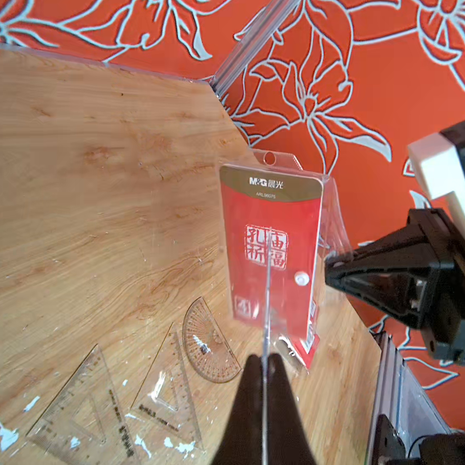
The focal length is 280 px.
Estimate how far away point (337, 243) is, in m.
0.234
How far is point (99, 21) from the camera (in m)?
0.423
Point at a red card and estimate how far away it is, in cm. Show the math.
Pixel: (271, 202)
Opposite edges: (226, 248), (315, 257)
Span in the image = √((315 - 226)² + (257 - 248)²) = 89 px
Real span ≈ 7.0 cm
Distance from the camera = focal length × real span / span in the image = 280 × 7.0 / 89 = 22.0 cm
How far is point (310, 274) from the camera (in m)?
0.211
